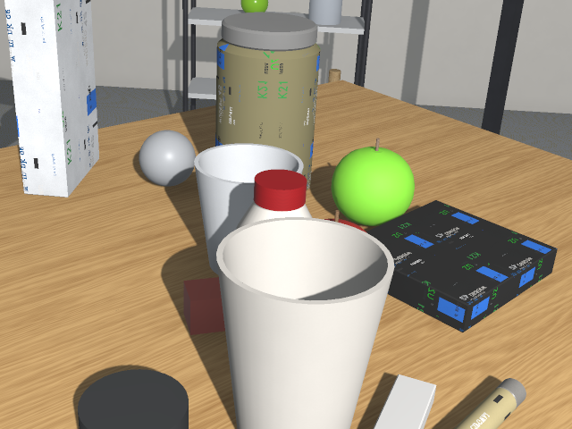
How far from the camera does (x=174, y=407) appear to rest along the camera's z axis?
1.255 feet

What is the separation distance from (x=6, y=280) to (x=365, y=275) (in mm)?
269

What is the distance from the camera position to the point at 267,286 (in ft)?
1.339

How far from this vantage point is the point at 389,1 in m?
2.830

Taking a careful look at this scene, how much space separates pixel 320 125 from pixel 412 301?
1.205 feet

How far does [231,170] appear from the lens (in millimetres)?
567

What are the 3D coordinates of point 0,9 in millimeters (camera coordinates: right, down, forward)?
(-1060, -761, 2875)

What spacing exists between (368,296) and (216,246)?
0.706 ft

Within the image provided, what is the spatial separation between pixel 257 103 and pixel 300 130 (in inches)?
1.80

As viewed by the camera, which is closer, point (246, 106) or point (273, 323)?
point (273, 323)

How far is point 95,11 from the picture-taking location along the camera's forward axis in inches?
112.98

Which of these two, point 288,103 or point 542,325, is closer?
point 542,325

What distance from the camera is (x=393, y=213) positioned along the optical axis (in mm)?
609

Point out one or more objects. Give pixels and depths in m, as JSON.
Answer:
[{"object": "box", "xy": [459, 263], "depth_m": 0.540}, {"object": "cup", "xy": [299, 339], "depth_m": 0.339}]

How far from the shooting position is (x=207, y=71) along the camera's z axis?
9.711 feet

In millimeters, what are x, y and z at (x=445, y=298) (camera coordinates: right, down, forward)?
(103, 55, 502)

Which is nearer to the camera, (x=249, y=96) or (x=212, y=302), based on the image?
(x=212, y=302)

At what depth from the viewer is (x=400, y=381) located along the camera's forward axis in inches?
16.98
